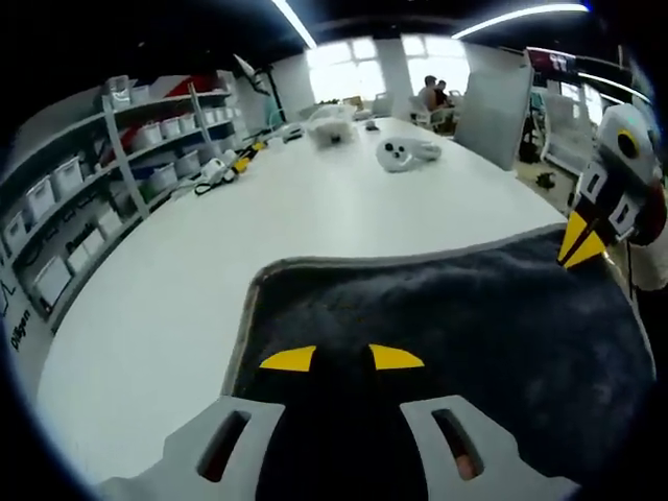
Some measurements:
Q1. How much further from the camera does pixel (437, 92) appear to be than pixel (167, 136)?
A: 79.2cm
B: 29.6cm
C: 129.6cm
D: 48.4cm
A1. C

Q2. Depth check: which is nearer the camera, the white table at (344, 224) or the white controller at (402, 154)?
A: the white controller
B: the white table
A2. B

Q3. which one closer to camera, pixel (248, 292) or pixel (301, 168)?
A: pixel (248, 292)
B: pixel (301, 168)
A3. A

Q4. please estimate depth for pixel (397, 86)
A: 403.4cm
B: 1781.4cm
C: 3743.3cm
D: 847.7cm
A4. A

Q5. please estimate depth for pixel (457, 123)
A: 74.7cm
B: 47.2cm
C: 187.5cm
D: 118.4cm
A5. A

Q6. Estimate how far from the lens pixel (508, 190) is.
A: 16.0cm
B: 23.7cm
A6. B

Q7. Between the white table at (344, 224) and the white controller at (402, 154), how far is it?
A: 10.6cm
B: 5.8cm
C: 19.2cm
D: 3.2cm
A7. C

